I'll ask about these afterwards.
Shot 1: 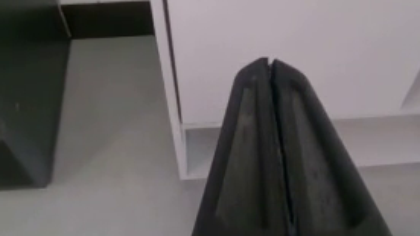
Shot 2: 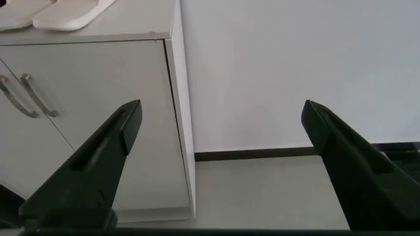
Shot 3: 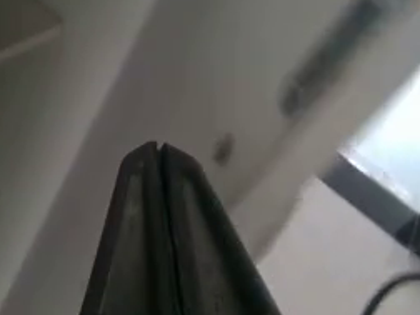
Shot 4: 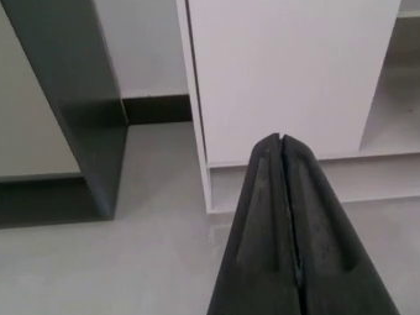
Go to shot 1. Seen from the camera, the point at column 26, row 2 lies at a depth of 533 mm.
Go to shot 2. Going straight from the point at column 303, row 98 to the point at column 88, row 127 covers 639 mm.
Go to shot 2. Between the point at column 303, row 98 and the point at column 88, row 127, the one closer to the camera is the point at column 88, row 127.
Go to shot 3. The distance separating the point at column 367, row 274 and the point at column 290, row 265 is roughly 197 mm.
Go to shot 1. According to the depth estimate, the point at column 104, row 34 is 680 mm from the camera.
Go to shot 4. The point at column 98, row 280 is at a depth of 591 mm.
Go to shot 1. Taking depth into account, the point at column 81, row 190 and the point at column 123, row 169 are 53 mm apart.
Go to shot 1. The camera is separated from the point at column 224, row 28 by 373 mm.
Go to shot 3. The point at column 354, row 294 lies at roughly 1173 mm from the camera.
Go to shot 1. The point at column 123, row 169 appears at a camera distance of 588 mm.
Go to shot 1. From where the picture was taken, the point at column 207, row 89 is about 434 mm away.
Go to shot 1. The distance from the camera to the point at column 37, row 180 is 554 mm.
